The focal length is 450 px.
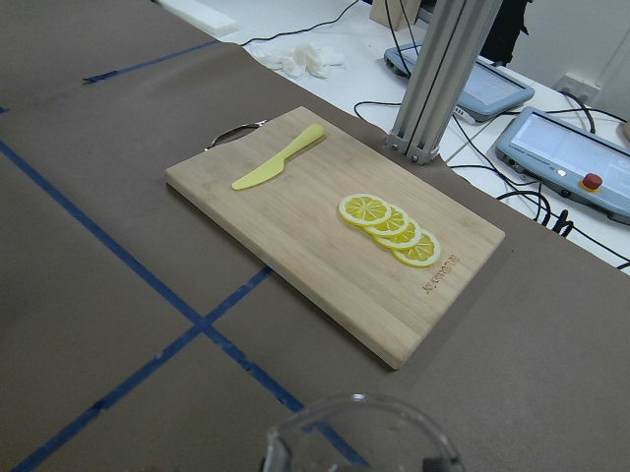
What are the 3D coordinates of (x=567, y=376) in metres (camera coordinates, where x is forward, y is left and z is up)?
(0.438, -0.243, -0.137)

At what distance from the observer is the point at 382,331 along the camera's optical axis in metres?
0.41

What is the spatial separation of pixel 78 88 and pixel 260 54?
1.481 ft

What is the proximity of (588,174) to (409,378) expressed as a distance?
605 mm

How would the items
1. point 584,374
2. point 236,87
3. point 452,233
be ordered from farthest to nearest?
point 236,87
point 452,233
point 584,374

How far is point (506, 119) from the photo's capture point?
0.97 metres

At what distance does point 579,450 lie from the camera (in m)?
0.39

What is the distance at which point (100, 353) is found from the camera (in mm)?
374

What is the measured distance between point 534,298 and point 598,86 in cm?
203.5

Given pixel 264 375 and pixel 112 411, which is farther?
pixel 264 375

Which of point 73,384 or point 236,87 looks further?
point 236,87

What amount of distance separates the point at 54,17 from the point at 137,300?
59.8 cm

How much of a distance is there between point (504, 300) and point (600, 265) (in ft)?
0.53

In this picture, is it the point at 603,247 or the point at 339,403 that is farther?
the point at 603,247

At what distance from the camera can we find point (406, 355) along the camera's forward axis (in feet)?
1.32

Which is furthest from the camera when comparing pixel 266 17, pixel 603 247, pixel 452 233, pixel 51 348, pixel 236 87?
pixel 266 17

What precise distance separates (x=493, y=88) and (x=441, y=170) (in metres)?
0.50

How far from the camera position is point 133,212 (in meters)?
0.48

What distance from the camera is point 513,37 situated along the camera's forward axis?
1.32 meters

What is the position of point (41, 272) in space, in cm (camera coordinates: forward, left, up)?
(41.6, 25.1, -3.5)

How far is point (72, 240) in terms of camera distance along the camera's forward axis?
44.6 cm

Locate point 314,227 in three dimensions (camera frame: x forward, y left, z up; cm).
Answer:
(49.2, 0.2, 0.7)

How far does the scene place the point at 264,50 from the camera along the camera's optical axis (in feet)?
3.28
